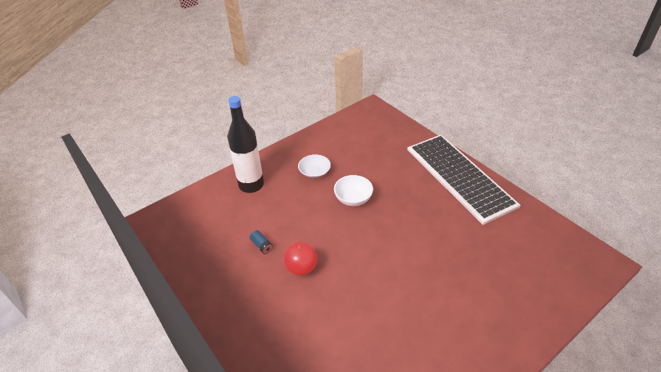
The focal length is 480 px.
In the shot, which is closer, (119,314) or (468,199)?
(468,199)

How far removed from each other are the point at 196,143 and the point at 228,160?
0.25 m

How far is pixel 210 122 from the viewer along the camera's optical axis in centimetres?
287.2

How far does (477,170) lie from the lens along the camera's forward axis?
4.695 feet

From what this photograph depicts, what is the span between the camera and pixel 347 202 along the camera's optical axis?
1.32m

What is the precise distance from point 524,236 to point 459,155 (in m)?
0.33

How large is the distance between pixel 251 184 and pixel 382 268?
1.482 ft

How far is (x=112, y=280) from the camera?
208.6 cm

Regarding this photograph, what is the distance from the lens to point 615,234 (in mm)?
2185

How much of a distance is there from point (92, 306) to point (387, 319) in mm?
1434

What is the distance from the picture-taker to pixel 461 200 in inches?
53.24

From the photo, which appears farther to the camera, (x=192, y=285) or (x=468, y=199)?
(x=468, y=199)

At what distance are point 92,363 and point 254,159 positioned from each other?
3.664ft

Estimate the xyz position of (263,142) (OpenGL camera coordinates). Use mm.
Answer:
(-375, 243, -2720)

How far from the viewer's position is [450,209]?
1.34m

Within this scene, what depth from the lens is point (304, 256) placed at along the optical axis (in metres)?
1.16

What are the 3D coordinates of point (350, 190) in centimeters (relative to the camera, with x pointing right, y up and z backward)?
(5.7, -1.2, -140.4)

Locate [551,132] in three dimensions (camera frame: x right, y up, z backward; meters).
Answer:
(1.239, 0.300, -2.712)

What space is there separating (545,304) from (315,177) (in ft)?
2.27

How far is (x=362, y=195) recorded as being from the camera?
1.39m

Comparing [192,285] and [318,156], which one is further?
[318,156]

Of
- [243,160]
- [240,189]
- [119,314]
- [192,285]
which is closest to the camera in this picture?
[192,285]

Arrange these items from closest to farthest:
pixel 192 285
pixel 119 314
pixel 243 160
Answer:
pixel 192 285, pixel 243 160, pixel 119 314
